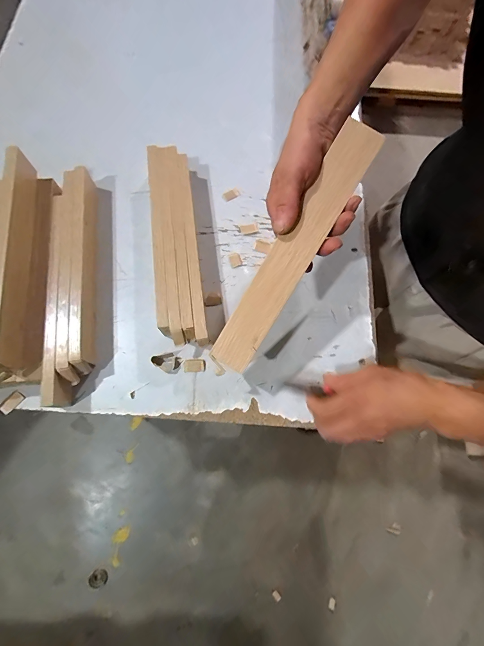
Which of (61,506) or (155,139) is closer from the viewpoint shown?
(155,139)

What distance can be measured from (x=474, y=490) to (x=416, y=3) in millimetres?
1480

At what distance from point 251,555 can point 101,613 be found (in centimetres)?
52.4

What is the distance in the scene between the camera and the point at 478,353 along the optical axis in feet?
1.52

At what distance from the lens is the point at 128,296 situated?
1.495 ft

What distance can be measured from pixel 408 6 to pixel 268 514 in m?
1.32

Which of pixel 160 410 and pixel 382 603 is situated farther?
pixel 382 603

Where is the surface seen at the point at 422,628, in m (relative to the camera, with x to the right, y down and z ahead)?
(0.629, 1.062, 1.055)

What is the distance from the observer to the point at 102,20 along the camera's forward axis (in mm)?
725

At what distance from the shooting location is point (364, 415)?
33.2cm

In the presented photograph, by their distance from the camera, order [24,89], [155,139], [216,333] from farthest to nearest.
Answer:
1. [155,139]
2. [24,89]
3. [216,333]

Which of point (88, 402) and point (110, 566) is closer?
point (88, 402)

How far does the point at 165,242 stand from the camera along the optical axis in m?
0.42

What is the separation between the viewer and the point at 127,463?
1.16 metres

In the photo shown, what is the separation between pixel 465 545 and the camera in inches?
44.56

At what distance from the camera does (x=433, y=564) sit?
1.10 metres

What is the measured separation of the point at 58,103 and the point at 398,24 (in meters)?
0.74

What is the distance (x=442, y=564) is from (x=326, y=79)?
153.0cm

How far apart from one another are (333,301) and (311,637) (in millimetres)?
1211

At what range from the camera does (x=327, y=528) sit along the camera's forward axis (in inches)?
43.47

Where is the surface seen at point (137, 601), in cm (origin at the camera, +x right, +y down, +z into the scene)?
(-35.2, 93.6, 101.8)

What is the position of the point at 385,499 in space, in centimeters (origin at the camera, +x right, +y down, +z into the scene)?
(54.7, 67.1, 115.5)

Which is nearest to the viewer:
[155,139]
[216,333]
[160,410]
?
[160,410]
